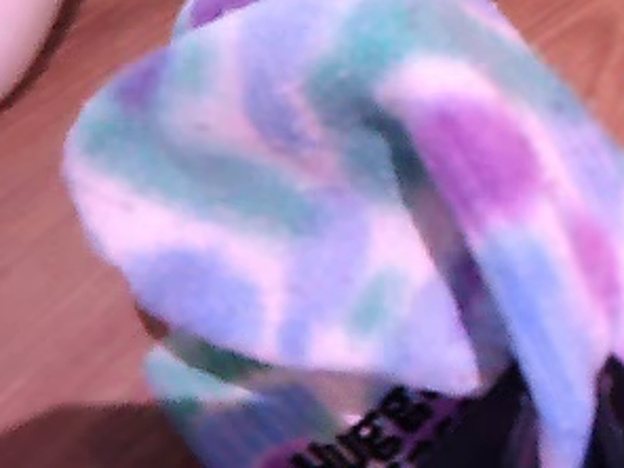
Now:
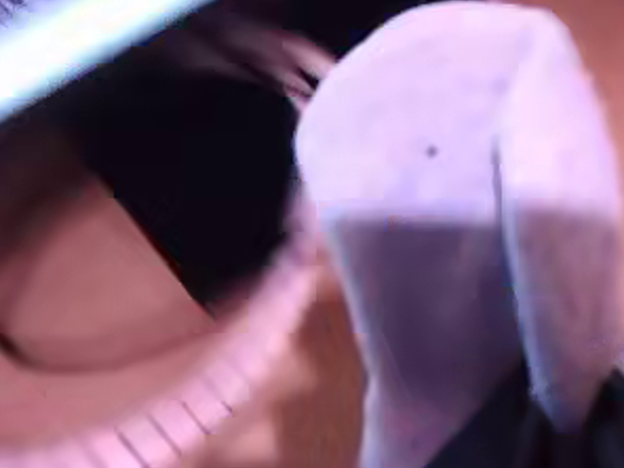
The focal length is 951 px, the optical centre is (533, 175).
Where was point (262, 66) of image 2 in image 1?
out of view
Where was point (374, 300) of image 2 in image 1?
moved
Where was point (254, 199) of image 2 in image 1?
out of view
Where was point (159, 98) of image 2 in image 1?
out of view
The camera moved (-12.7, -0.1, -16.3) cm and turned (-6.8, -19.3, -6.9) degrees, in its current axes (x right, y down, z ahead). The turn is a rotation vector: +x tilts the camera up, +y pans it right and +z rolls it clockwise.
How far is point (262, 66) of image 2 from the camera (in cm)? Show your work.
Same point in image 1: out of view, so can't triangulate
Depth by eye ≈ 44.2 cm
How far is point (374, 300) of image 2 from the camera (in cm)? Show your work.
Same point in image 1: it moved, so can't triangulate
Depth by eye ≈ 12.1 cm
